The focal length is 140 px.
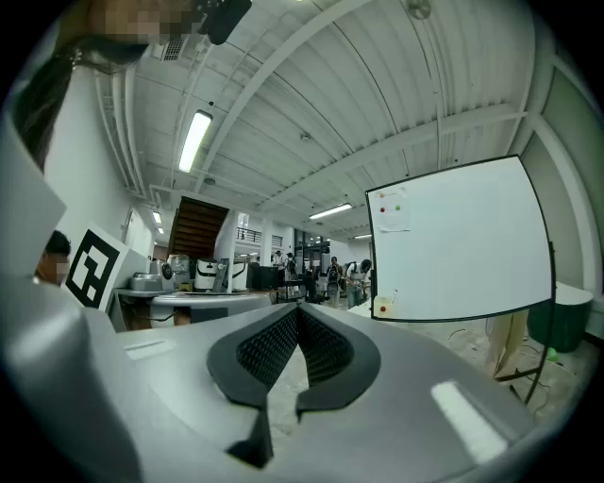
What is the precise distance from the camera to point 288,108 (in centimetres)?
119.1

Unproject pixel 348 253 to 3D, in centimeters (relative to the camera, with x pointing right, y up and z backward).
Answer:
(136.0, -43.6, -411.2)

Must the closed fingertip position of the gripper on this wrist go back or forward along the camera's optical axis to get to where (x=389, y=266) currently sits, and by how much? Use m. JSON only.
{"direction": "forward", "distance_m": 0.642}

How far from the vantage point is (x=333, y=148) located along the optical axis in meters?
1.769

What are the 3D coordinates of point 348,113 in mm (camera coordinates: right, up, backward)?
(501, 1374, -1226)

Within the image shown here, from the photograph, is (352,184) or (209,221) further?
(209,221)

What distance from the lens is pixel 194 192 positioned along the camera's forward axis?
228.4 cm

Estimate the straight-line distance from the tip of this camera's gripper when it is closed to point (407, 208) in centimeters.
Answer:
90.4

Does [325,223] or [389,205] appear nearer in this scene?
[389,205]

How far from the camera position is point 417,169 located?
6.301 ft

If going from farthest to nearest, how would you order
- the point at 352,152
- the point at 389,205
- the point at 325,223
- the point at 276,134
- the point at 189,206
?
the point at 325,223
the point at 189,206
the point at 352,152
the point at 276,134
the point at 389,205

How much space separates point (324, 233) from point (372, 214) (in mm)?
3093

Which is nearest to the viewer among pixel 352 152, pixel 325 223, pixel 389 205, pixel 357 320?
pixel 357 320

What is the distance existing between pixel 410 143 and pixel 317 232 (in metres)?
2.912

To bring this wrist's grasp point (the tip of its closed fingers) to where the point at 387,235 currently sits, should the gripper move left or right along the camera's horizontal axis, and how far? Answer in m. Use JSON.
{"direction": "right", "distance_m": 0.512}

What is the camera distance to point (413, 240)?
2.228ft

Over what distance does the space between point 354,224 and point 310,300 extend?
2602 millimetres

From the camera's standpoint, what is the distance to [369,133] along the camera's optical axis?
1457 mm

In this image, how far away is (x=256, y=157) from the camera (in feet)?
6.188

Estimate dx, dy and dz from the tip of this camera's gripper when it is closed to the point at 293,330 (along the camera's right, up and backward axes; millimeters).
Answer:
(0, -15, 11)

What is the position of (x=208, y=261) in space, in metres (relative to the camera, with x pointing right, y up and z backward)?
(-2.199, -0.536, -2.927)

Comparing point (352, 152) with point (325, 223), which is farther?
point (325, 223)

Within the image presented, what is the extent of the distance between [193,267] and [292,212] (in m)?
2.836

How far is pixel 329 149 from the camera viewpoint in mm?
1785

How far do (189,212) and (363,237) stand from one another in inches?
187.68

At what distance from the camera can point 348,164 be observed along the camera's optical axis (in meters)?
1.876

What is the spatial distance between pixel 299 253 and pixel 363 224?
7.422ft
